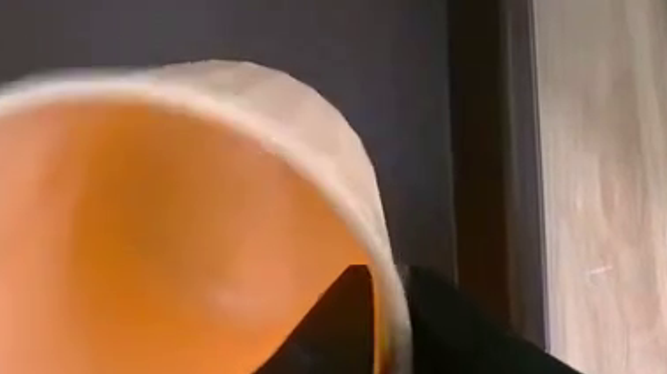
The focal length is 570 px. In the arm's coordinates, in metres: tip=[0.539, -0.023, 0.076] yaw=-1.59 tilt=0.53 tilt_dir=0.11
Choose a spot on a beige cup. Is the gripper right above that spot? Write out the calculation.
Beige cup: pixel (115, 224)
Spot straight below the gripper: (380, 286)
Gap right in the picture: about -0.068 m
Gap up in the picture: about 0.016 m
Picture right, in the arm's axes = (cos(yaw), sin(yaw)) = (cos(-1.59), sin(-1.59)) = (-0.019, -1.000)
Picture up, in the arm's axes = (-sin(yaw), cos(yaw)) = (1.000, -0.019)
Move = gap right * picture right + gap up * picture up = -0.068 * (-0.019, -1.000) + 0.016 * (1.000, -0.019) = (0.017, 0.068) m
New position = tip + move = (0.539, -0.023) + (0.017, 0.068) = (0.556, 0.045) m
Distance to move = sqrt(0.017^2 + 0.068^2) = 0.070 m
Lined up (within 0.02 m)? 0.070 >= 0.02, so no
